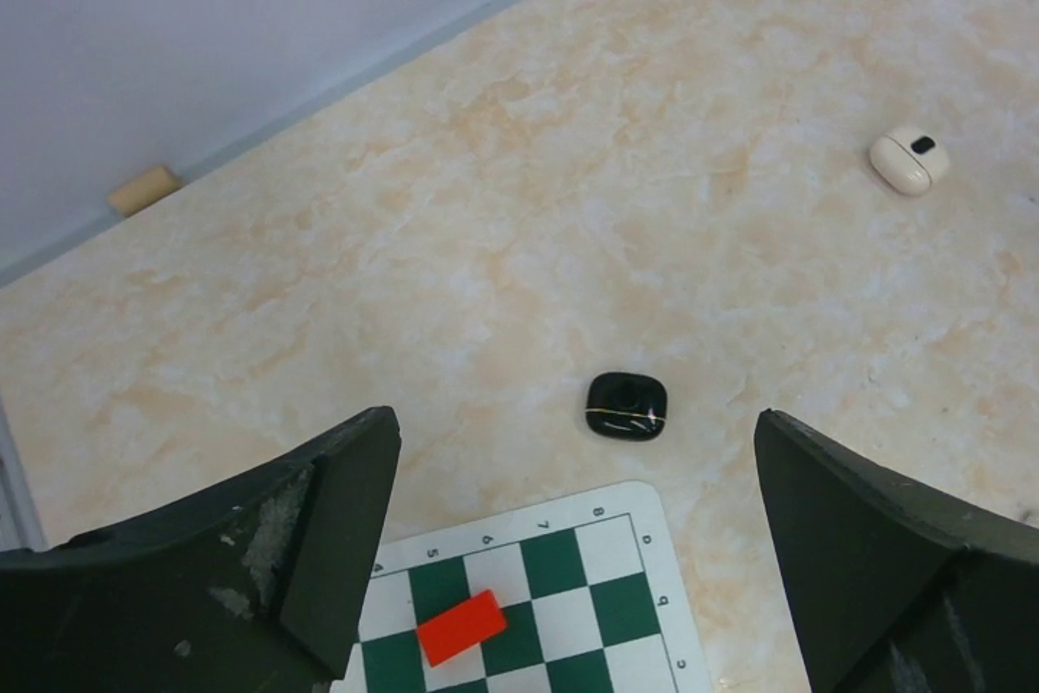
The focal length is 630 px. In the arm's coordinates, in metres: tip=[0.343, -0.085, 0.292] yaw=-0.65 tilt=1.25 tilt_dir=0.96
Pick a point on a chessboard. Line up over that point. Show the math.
Chessboard: pixel (572, 556)
Going straight down, the gripper lands at: (614, 533)
Offset right in the image ≈ -0.026 m
Offset up in the image ≈ -0.015 m
Image right, in the arm's axes = (cos(yaw), sin(yaw)) = (cos(-0.65), sin(-0.65)) = (0.796, -0.605)
Image up, in the arm's axes = (-sin(yaw), cos(yaw)) = (0.605, 0.796)
Move = offset right × image right + offset up × image up = -0.026 × (0.796, -0.605) + (-0.015) × (0.605, 0.796) = (-0.030, 0.004) m
Goal = tip + move = (0.343, -0.085) + (-0.030, 0.004) = (0.313, -0.081) m
Length of the move = √((-0.030)² + 0.004²) = 0.030 m
Already lined up (within 0.02 m)? 0.030 ≥ 0.02, so no
